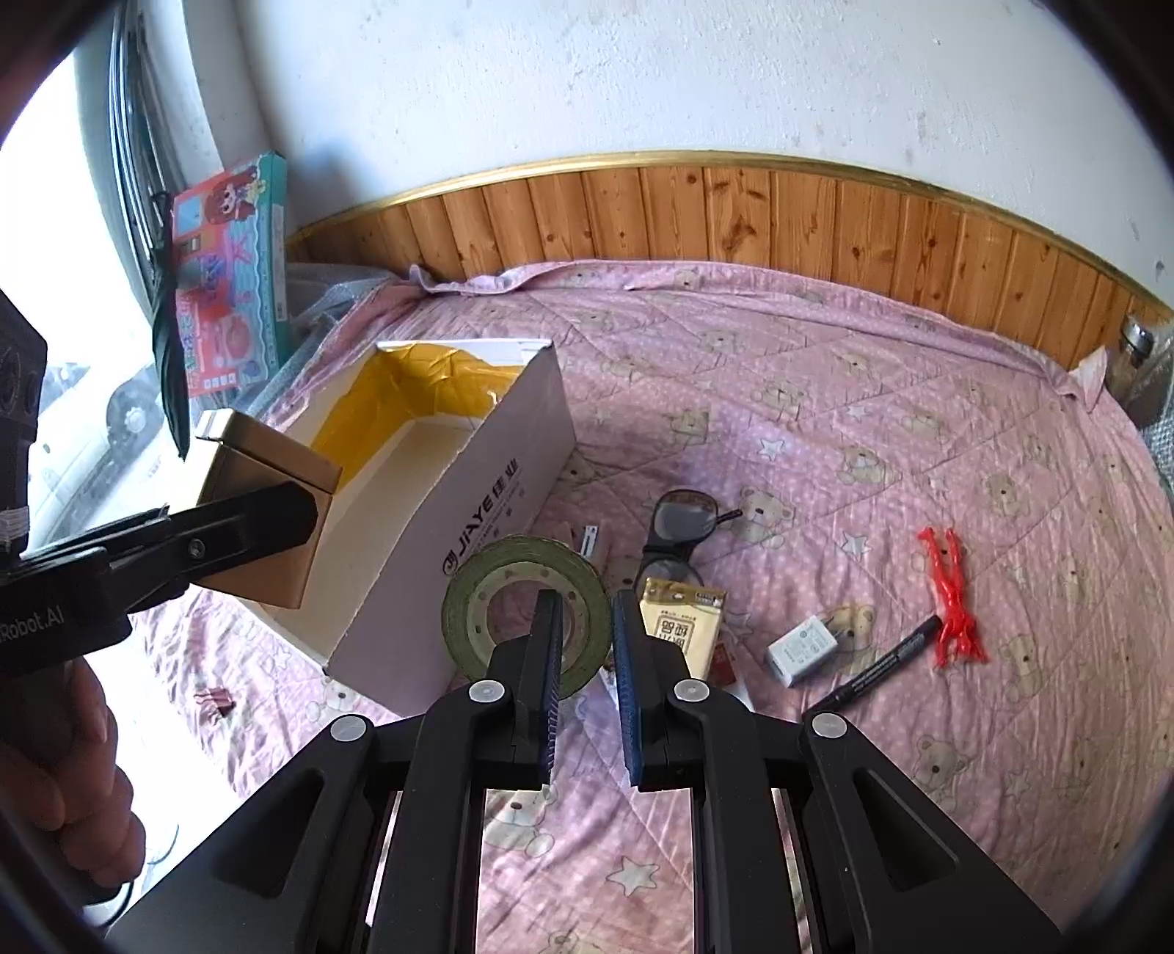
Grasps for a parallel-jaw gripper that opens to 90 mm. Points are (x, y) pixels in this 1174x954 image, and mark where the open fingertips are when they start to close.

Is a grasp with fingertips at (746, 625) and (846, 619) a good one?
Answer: No

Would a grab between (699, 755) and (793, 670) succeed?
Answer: No

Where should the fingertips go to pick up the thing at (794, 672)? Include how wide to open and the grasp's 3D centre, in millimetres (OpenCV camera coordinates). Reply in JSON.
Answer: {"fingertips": [[779, 626], [821, 683]], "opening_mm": 54, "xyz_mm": [152, 116, 272]}

